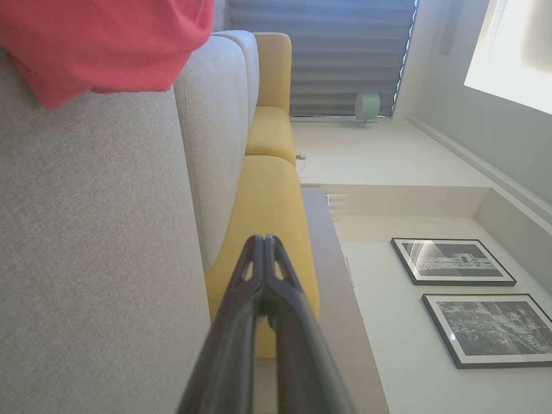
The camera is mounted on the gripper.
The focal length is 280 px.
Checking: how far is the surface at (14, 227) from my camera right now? 12.8 centimeters
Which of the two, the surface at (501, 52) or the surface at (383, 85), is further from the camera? the surface at (383, 85)
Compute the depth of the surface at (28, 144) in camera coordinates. 13.6 centimeters
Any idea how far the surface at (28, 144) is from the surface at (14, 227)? 4.3 centimeters
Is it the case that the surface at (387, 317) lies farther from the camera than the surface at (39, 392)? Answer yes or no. yes
